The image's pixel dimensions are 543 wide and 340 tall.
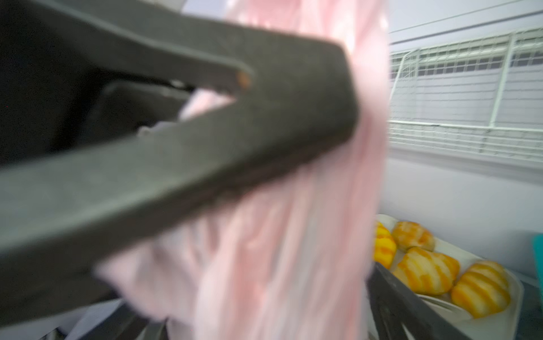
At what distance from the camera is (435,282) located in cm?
34.4

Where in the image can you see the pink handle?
[294, 235]

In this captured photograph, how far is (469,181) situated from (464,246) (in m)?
0.152

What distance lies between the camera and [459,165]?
395mm

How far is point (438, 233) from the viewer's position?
0.465 meters

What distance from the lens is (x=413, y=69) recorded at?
0.373m

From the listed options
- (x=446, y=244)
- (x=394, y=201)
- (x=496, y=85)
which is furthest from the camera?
(x=394, y=201)

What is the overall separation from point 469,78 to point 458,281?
0.342 meters

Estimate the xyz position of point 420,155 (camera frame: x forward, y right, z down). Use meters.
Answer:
(0.443, 0.339, -0.017)

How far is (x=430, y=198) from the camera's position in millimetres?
455

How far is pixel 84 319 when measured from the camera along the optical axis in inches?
16.17

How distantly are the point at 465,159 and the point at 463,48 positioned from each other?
0.199 meters

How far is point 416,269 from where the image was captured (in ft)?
1.189

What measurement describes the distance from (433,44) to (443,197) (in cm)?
30.5

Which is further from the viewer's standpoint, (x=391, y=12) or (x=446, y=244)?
(x=446, y=244)

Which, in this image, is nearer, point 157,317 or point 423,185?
point 157,317

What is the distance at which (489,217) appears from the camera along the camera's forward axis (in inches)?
15.25

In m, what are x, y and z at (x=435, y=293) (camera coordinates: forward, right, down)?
(0.342, 0.290, 0.219)
